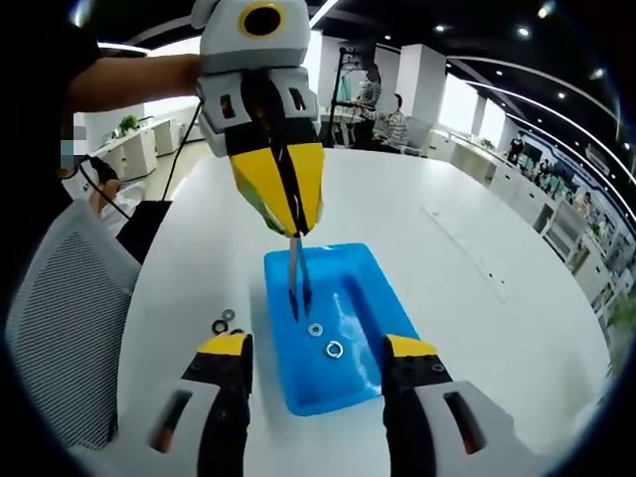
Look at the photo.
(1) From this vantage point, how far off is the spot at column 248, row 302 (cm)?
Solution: 23.3 cm.
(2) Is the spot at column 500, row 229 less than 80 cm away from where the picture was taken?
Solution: yes
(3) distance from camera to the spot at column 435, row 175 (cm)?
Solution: It's about 69.1 cm away.
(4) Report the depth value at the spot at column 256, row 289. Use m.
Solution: The camera is 0.249 m from the spot at column 256, row 289.
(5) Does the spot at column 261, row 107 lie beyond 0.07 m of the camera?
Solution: yes
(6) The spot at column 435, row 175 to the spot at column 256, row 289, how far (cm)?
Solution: Just about 75.7 cm.
